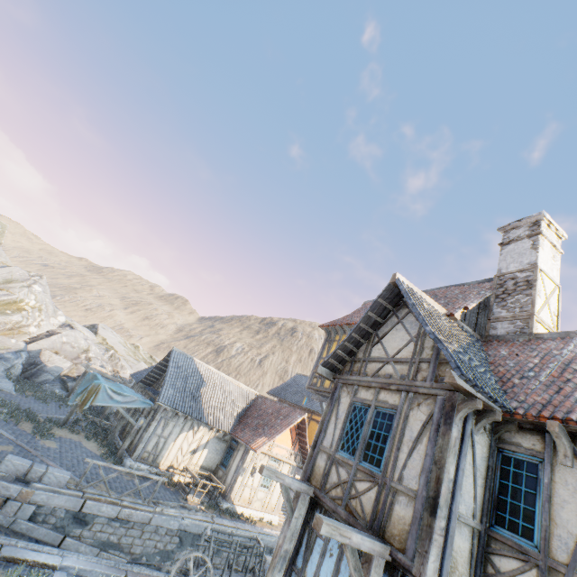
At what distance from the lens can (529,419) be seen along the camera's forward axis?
5.07 metres

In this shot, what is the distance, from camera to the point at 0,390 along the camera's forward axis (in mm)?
16953

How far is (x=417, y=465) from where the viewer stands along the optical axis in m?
5.44

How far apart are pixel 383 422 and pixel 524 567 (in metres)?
2.90

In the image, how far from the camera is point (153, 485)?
14.5 metres

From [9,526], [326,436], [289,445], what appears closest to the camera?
[326,436]

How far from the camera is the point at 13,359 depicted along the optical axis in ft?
66.8

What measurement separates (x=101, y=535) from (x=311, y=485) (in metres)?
9.21

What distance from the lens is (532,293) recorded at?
342 inches

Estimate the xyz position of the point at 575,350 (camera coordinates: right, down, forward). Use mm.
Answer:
(6528, 1404, 6559)

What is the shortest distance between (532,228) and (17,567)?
55.7ft

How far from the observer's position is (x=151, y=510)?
38.7 ft

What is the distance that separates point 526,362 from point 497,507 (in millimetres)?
3420

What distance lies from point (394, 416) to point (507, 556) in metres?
2.61

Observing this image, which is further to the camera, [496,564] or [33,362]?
[33,362]

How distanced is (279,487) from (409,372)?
51.6 feet

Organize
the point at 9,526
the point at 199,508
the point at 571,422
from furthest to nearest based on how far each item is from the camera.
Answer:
1. the point at 199,508
2. the point at 9,526
3. the point at 571,422

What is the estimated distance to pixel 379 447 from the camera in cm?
638

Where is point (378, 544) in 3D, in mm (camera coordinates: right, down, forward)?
(1529, 4357, 4918)

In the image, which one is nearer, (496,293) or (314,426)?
(496,293)

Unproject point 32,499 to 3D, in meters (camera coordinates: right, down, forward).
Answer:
(-8.45, 6.99, 9.54)

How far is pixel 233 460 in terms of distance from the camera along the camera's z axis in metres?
17.2

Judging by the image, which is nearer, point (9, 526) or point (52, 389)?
point (9, 526)
